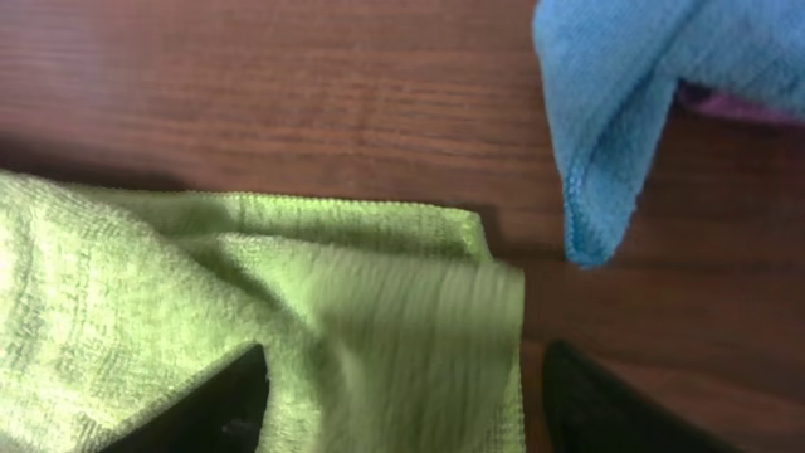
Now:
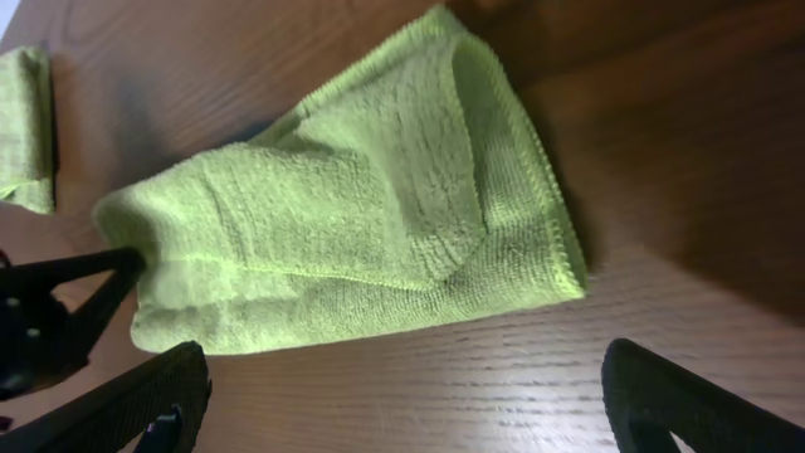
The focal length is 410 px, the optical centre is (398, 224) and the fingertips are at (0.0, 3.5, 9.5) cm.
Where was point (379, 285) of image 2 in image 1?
out of view
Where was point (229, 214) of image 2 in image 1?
[41, 292]
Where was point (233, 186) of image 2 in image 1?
[78, 261]
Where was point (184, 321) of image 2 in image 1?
out of view
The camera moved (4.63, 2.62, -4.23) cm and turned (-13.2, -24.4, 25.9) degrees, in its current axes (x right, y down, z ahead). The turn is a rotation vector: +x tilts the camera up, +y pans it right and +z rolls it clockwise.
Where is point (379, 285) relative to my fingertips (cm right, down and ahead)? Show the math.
In image 1: out of view, so can't triangulate
Depth by eye ≈ 16.4 cm
Right of the camera = (x − centre x) × depth ÷ focal length = (379 − 398) × 16.4 ÷ 410 = -0.8 cm
Down from the camera = (y − centre y) × depth ÷ focal length = (285 − 224) × 16.4 ÷ 410 = 2.4 cm
Offset = (right, down, depth) − fingertips = (-0.8, 2.4, 16.4) − (0.0, 3.5, 9.5) = (-0.8, -1.1, 6.9) cm
Would closing now pinch that exact spot? no
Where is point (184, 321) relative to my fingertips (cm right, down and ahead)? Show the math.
In image 1: out of view, so can't triangulate
Depth by eye ≈ 25.4 cm
Right of the camera ≈ -13.4 cm
Down from the camera ≈ 6.1 cm
Offset = (right, down, depth) − fingertips = (-13.4, 6.1, 25.4) − (0.0, 3.5, 9.5) = (-13.4, 2.6, 15.9) cm
Would closing now pinch that exact spot? no
